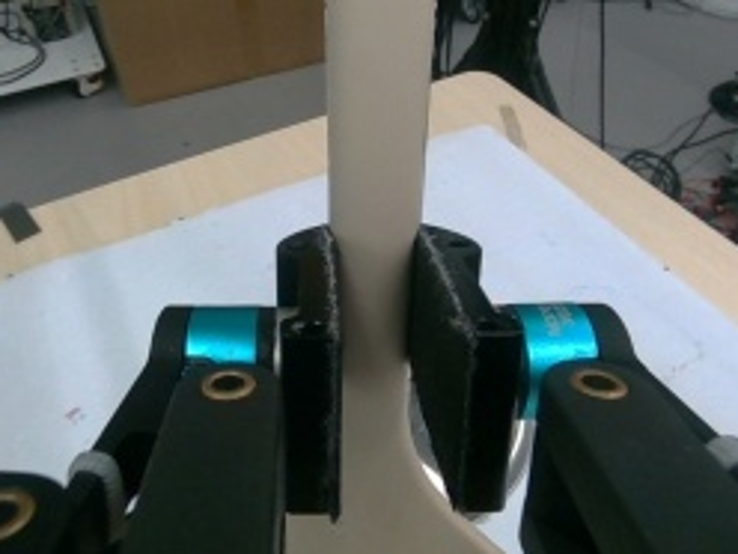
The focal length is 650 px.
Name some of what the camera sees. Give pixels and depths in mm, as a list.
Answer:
- handle (376, 126): 93 mm

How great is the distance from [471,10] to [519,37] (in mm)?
873

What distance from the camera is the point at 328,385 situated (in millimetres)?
77

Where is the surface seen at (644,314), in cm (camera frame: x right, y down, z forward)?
(16.1, 2.2, 39.8)

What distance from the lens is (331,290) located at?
0.086 m

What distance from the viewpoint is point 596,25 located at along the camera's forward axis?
2.124m

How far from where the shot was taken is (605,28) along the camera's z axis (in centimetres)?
210.3

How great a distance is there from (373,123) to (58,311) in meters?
0.366

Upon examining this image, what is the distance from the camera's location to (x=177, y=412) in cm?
6.2

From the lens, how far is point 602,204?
0.488m

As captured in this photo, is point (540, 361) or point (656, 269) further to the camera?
point (656, 269)

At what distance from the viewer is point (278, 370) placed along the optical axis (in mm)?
77

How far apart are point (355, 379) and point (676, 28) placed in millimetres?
2352

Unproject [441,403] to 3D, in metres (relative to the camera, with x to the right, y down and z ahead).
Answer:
(0.009, 0.017, 0.088)

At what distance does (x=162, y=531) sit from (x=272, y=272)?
376 millimetres

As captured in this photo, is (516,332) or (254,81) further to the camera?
(254,81)

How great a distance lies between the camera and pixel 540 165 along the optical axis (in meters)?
0.529

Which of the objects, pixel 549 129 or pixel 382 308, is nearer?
pixel 382 308
